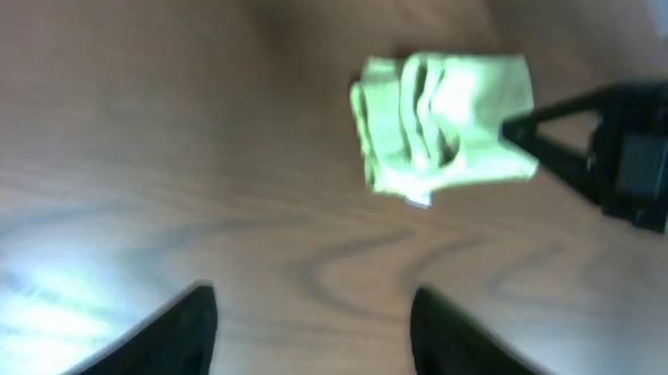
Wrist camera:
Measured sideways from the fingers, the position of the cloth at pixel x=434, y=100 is 0.102 m right.
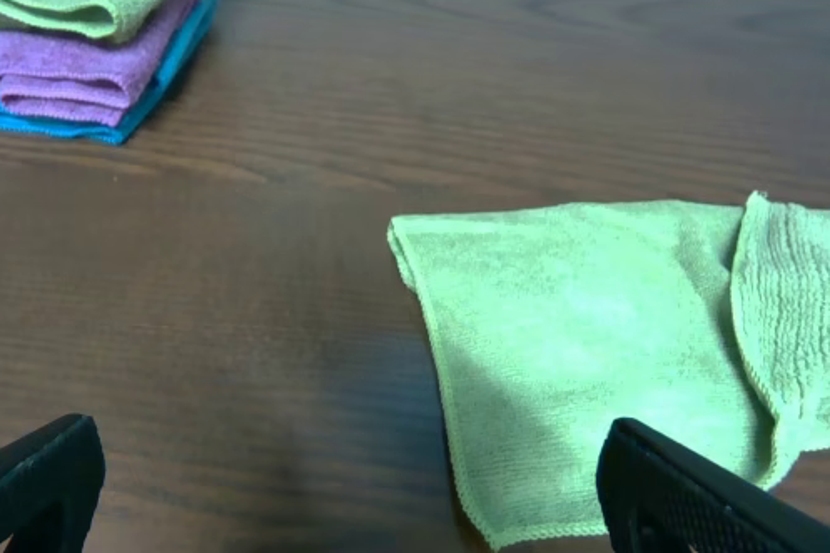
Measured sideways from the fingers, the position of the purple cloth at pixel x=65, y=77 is 0.157 m left.
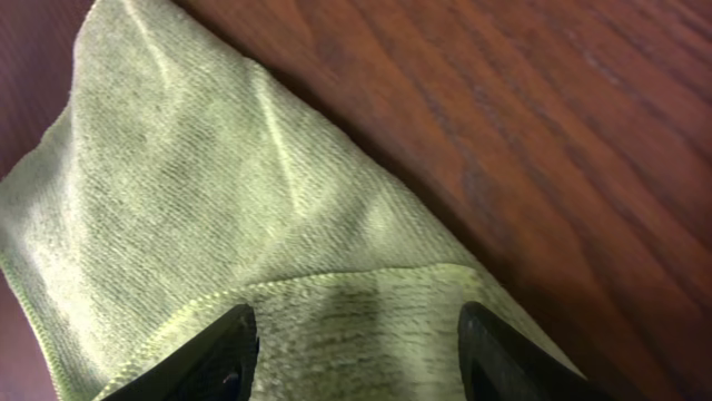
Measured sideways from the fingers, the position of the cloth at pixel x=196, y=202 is 0.062 m left.
